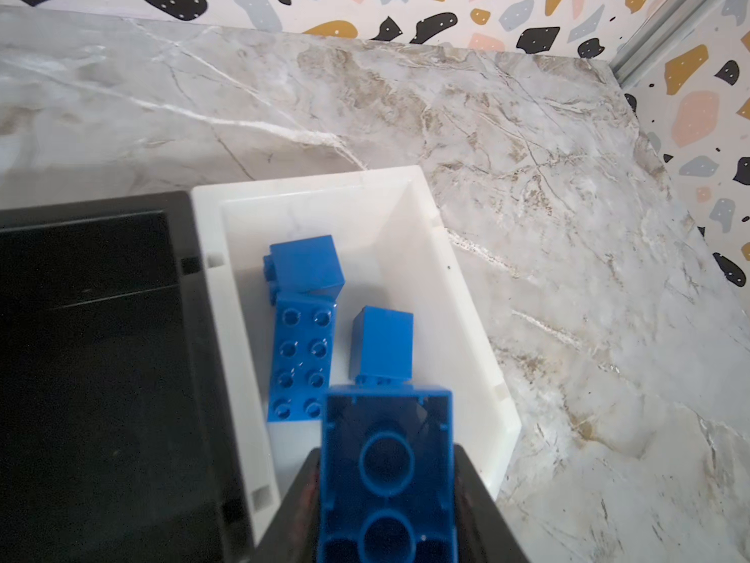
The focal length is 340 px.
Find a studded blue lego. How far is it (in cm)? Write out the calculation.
Pixel: (386, 427)
Endpoints: (320, 473), (453, 473)
Span in the image = 453 - 320 = 133 px
Real span ~ 3.1 cm
Distance from the camera = focal length * real span / span in the image = 340 * 3.1 / 133 = 7.9 cm
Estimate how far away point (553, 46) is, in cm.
44.5
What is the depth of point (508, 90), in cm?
38.0
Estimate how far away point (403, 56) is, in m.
0.346
